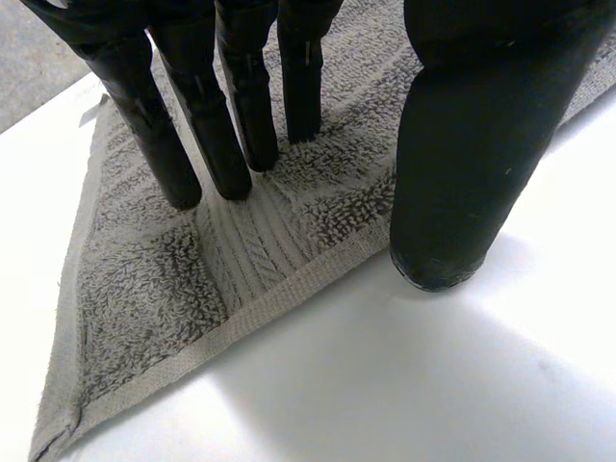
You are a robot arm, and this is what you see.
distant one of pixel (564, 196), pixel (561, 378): pixel (564, 196)
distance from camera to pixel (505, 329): 157 mm
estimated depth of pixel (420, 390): 157 mm
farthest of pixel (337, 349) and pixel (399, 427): pixel (337, 349)
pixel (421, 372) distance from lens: 160 mm
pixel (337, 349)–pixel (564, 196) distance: 128 mm
